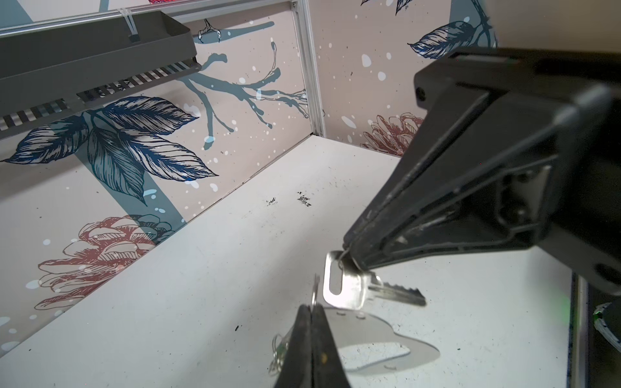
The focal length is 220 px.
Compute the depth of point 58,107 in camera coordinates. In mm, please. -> Point 58,107 sits about 299mm away.
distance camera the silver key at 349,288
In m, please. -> It's about 0.101m away.
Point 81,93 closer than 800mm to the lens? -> yes
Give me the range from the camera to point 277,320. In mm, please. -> It's about 367mm away.
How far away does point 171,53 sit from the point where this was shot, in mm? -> About 370mm.
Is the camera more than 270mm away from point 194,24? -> yes
